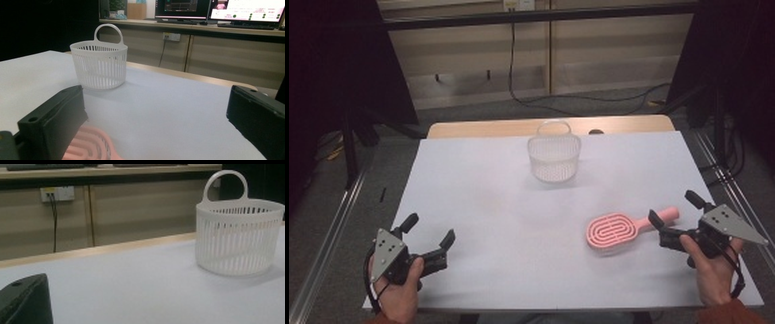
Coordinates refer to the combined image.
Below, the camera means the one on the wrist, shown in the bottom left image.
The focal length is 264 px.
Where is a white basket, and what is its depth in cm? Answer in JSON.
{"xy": [238, 237], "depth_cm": 36.3}
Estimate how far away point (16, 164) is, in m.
1.611
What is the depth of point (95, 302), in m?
0.331
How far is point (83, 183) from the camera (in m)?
1.430
